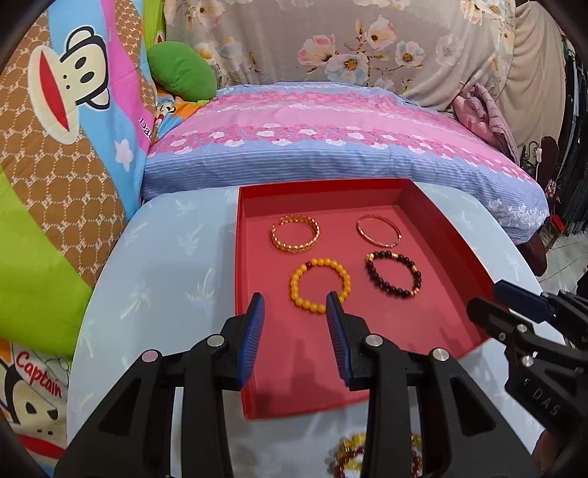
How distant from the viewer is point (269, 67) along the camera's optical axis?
2.777ft

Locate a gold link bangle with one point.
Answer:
[294, 237]

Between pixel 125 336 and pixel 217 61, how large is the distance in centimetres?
110.2

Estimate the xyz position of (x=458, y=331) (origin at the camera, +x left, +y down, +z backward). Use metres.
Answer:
(-0.171, 0.096, -0.175)

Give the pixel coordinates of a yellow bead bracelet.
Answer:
(319,285)

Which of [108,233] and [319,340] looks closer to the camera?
[319,340]

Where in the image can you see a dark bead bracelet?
(393, 274)

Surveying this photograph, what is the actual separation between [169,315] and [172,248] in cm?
9.7

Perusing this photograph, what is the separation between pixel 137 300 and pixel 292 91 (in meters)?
0.929

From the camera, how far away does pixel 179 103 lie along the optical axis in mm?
561

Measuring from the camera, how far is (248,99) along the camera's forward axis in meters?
0.696

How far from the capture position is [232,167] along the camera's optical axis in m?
0.379

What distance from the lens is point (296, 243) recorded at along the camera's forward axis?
0.263 metres

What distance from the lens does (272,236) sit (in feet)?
0.859

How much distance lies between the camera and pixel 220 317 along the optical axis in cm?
19.7

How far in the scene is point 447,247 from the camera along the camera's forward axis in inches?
8.93

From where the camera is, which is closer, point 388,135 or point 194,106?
point 388,135

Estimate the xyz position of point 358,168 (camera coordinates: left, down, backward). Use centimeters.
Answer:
(-11.9, -13.0, -39.4)

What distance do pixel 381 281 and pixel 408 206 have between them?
0.473 ft

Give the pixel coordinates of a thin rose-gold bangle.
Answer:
[379,231]

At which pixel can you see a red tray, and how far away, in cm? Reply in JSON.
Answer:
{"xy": [452, 236], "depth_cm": 21.8}

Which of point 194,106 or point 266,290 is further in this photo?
point 194,106
